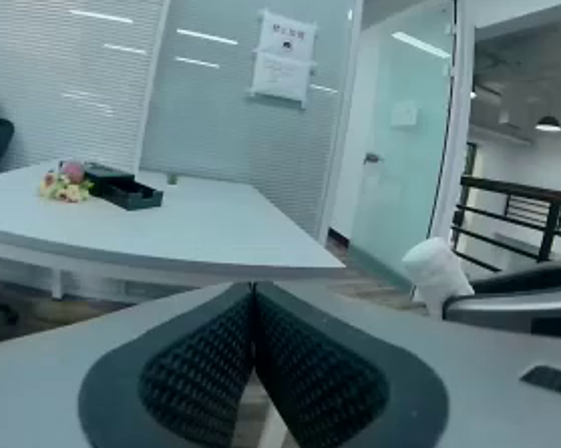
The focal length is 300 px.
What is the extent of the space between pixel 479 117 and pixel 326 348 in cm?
303.4

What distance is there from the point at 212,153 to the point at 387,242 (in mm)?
1749

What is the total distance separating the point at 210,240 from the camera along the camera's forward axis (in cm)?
75.2

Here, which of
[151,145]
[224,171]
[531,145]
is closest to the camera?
[151,145]

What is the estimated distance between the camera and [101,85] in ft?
4.141

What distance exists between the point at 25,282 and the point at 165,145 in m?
1.142

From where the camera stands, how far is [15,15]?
97.4 centimetres

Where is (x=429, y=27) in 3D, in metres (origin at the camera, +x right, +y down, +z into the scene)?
(1.270, -1.522, 2.014)

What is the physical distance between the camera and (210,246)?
0.708 meters

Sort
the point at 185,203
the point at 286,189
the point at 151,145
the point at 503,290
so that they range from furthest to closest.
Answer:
the point at 286,189 → the point at 151,145 → the point at 185,203 → the point at 503,290

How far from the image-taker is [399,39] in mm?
2184

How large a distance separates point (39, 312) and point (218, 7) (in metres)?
1.886

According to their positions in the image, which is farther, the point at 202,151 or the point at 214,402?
the point at 202,151

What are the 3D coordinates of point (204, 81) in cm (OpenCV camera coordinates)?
(-40.0, -74.0, 143.3)

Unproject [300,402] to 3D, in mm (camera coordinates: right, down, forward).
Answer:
(7, 56, 93)

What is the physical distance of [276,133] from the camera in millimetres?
1653

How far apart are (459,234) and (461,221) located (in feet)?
0.387

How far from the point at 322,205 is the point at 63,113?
1564mm

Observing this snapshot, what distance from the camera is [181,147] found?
4.947 feet

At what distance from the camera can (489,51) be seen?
212.6 cm

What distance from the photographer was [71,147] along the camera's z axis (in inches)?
51.69

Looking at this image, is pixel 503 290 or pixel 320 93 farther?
pixel 320 93

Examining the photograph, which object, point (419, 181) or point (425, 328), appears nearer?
point (425, 328)
